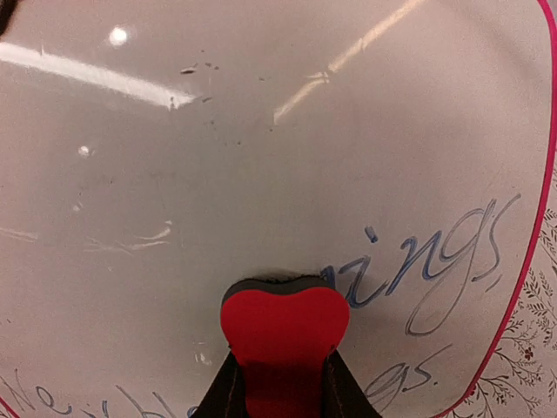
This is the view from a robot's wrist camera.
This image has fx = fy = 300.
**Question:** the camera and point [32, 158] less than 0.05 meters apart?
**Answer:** no

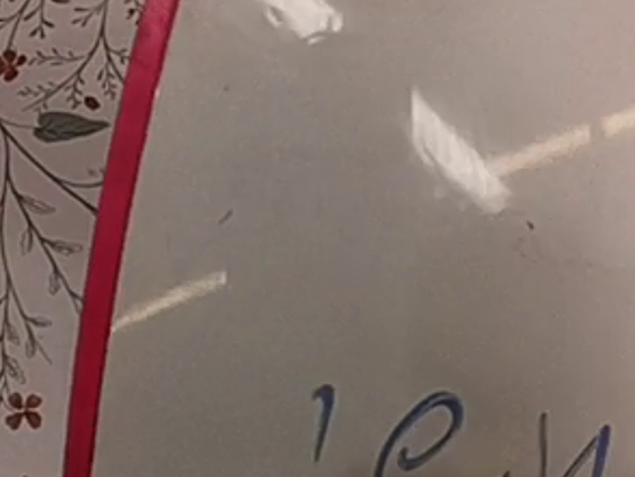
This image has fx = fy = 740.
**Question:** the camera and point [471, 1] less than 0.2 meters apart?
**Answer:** yes

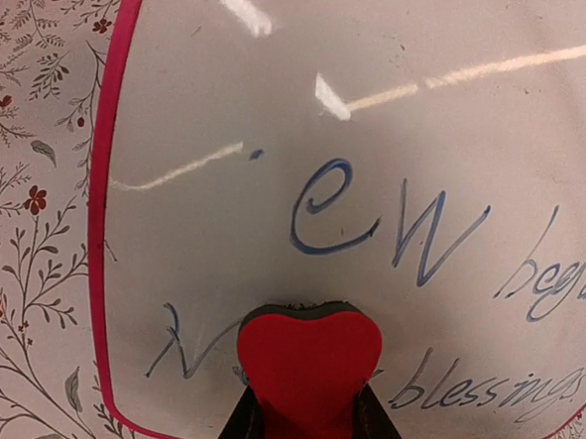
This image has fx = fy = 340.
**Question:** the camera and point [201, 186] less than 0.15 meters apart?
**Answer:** yes

